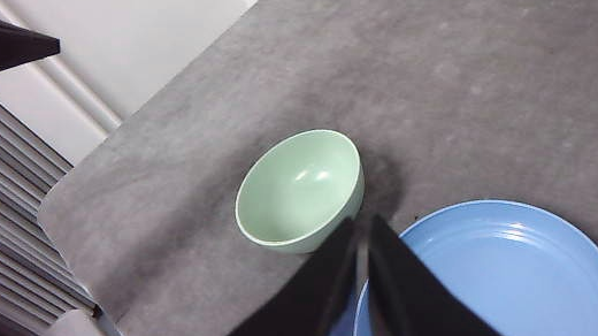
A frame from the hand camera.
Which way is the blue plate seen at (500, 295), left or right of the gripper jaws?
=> right
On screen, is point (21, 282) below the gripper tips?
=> yes
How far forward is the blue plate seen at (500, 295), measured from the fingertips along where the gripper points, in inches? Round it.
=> approximately 9 inches
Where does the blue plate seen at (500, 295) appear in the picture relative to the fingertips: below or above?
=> below
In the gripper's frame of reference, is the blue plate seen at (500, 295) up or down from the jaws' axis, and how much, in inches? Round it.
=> 8 inches down
